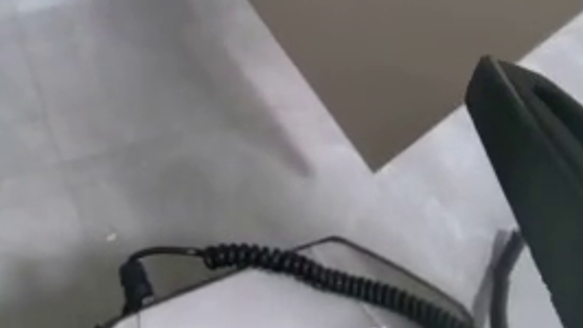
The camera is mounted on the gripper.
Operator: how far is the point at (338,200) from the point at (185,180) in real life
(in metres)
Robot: Best guess: 0.214 m.
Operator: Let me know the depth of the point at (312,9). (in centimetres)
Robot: The point at (312,9) sits about 77.4 cm away.
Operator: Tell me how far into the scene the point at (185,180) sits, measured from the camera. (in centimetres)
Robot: 91.9 cm.
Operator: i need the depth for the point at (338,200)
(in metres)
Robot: I'd estimate 0.998 m.
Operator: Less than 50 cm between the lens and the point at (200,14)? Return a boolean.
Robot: false
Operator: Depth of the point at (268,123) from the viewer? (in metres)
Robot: Looks like 1.000 m.
